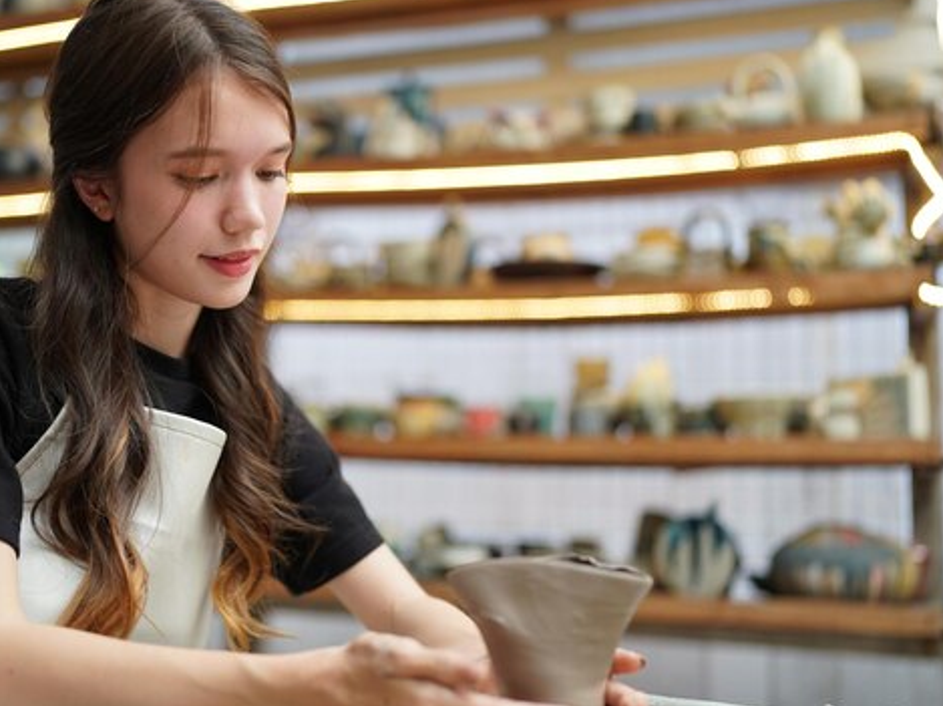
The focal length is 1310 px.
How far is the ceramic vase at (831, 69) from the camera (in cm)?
359.2
